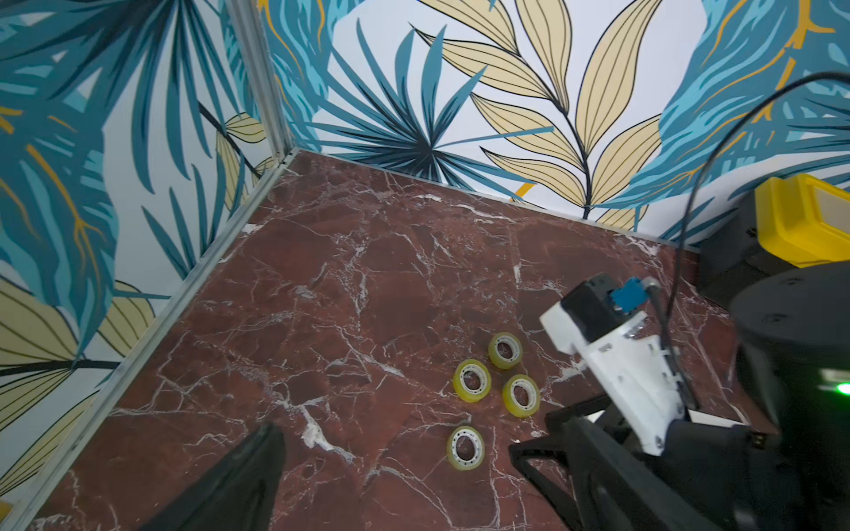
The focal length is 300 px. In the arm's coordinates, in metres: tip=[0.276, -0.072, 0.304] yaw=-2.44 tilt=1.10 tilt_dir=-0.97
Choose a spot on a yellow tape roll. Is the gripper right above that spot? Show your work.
Yellow tape roll: pixel (520, 382)
Where the gripper would land: (374, 476)
Gap right in the image ~ 0.185 m
Gap up in the image ~ 0.099 m
Image right, in the arm's axes = (cos(yaw), sin(yaw)) = (cos(-2.44), sin(-2.44)) = (-0.764, -0.645)
Image up, in the arm's axes = (-sin(yaw), cos(yaw)) = (0.645, -0.764)
Move = gap right * image right + gap up * image up = 0.185 * (-0.764, -0.645) + 0.099 * (0.645, -0.764) = (-0.077, -0.195) m
Target = tip + move = (0.276, -0.072) + (-0.077, -0.195) = (0.199, -0.267) m
Distance to move = sqrt((-0.077)**2 + (-0.195)**2) = 0.210 m
Lined up (within 0.02 m)? 0.210 >= 0.02, so no
